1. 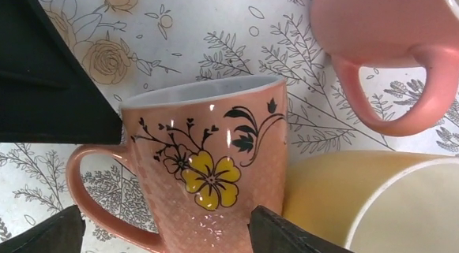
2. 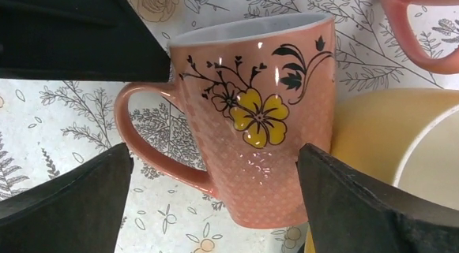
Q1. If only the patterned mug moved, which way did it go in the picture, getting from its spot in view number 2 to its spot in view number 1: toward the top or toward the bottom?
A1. toward the bottom

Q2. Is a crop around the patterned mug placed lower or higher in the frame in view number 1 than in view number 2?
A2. lower

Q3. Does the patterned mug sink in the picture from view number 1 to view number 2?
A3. no

